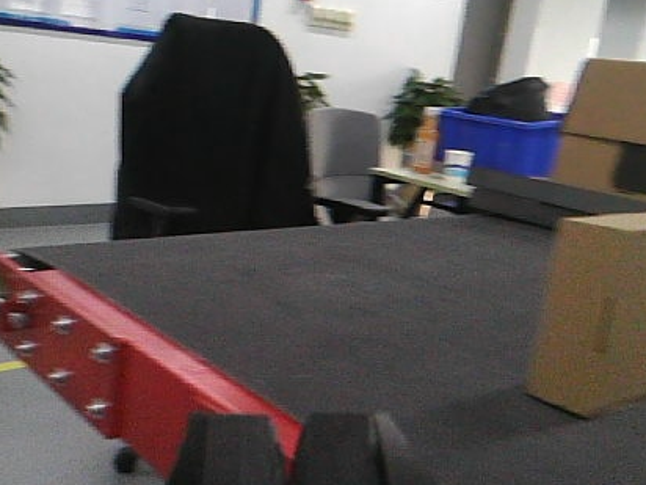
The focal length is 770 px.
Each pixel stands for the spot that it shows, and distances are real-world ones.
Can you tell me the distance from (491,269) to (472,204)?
1.565ft

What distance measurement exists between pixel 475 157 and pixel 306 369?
1754 millimetres

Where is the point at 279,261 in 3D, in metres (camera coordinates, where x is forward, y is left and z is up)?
(0.971, 0.054, -0.024)

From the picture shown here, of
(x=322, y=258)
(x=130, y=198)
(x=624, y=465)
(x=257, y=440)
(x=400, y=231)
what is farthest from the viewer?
(x=130, y=198)

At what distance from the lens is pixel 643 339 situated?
628mm

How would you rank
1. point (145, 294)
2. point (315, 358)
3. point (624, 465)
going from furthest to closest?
point (145, 294) > point (315, 358) > point (624, 465)

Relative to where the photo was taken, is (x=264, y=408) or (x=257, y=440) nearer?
(x=257, y=440)

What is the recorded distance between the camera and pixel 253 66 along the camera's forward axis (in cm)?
210.4

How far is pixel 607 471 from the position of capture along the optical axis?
51.8 centimetres

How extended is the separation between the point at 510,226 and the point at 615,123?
27.7cm

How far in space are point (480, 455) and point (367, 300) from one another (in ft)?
1.103

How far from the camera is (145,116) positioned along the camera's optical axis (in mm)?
1951

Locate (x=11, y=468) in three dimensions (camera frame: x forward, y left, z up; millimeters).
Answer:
(1793, 731, -533)

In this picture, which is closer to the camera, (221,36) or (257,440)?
(257,440)

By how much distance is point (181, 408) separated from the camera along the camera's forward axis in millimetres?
575

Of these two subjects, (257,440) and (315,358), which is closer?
(257,440)

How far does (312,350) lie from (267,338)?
44mm

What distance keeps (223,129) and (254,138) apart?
0.320ft

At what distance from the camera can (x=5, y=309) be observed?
794 millimetres

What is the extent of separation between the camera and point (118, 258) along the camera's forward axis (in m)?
0.893

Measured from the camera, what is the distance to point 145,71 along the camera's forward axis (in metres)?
1.952

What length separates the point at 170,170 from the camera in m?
1.989

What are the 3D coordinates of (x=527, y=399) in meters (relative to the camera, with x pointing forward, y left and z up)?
(0.621, -0.162, -0.125)
